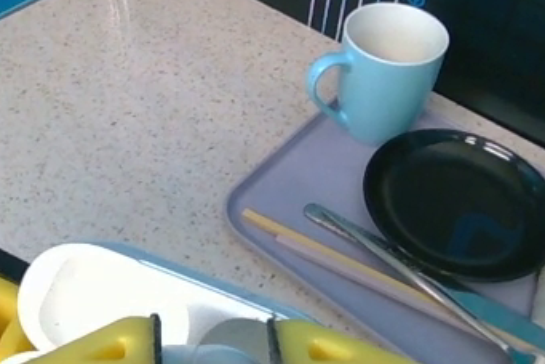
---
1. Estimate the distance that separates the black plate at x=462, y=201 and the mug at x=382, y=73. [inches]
Between the black plate at x=462, y=201 and the mug at x=382, y=73, the distance is 4.8 inches.
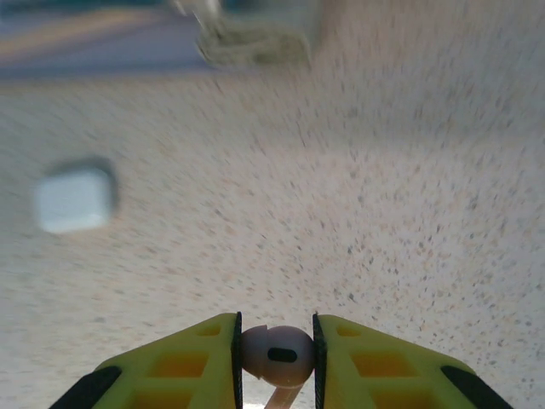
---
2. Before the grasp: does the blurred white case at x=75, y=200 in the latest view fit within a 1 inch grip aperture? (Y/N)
N
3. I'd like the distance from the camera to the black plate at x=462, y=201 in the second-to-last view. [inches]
The black plate at x=462, y=201 in the second-to-last view lies at roughly 19.5 inches from the camera.
